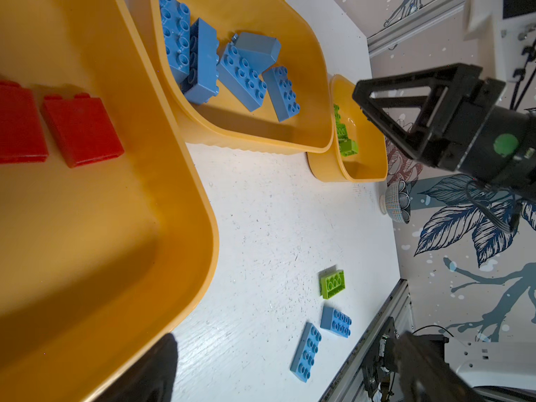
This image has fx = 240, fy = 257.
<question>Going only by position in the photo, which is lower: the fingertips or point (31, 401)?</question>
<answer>point (31, 401)</answer>
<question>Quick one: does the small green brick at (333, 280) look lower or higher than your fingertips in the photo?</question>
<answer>higher</answer>
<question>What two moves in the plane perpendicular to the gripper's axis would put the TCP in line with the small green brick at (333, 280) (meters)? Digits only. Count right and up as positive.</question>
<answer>(0.085, -0.199)</answer>
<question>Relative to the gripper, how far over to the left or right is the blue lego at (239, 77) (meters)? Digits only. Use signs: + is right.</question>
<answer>-0.048</answer>
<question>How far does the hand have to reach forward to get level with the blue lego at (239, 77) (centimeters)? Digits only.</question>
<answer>23.8</answer>
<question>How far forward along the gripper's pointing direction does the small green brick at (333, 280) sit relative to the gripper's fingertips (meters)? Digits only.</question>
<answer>0.249</answer>
